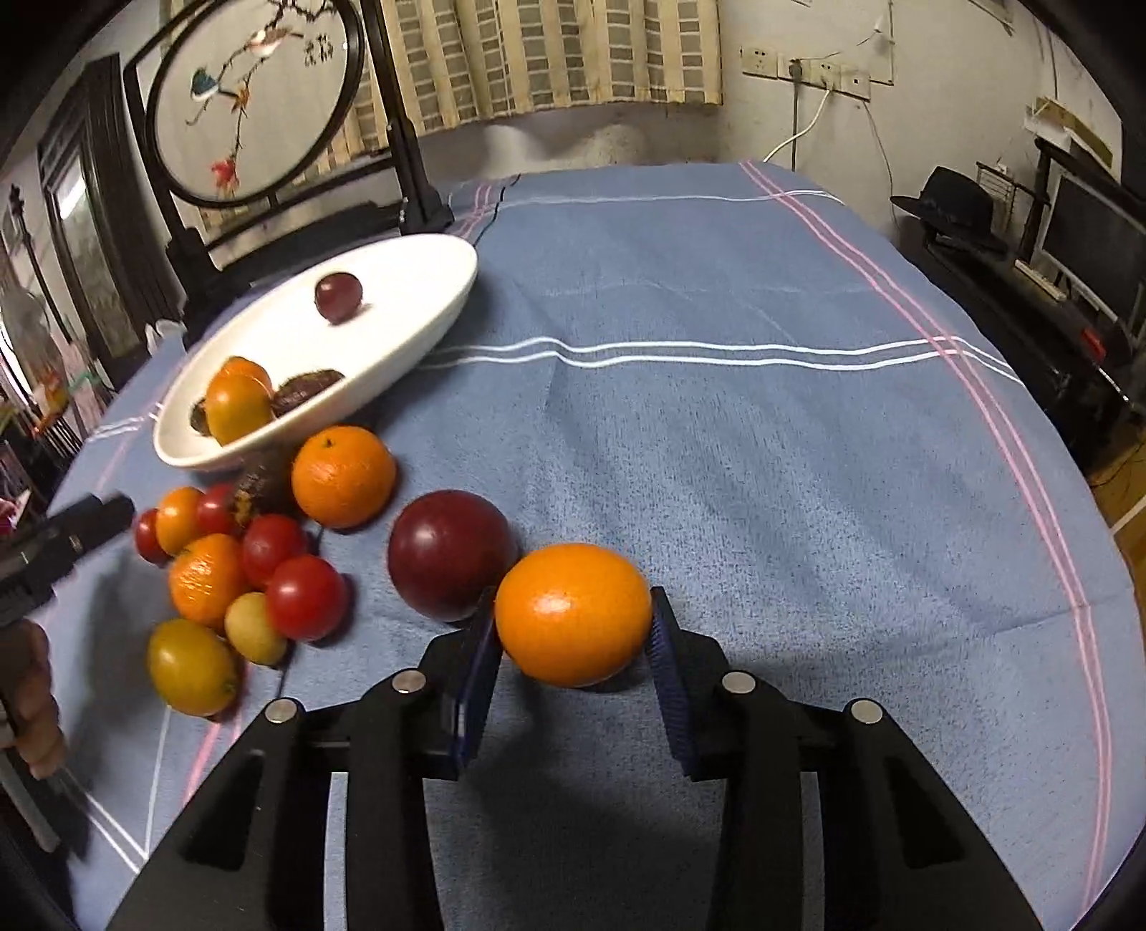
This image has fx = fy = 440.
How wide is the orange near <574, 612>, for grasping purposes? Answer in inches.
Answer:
Just about 1.5 in.
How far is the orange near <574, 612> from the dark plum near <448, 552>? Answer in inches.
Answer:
1.6 in
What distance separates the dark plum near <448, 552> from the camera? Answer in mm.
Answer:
114 mm.
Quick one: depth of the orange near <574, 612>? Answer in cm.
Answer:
Roughly 9.5 cm.
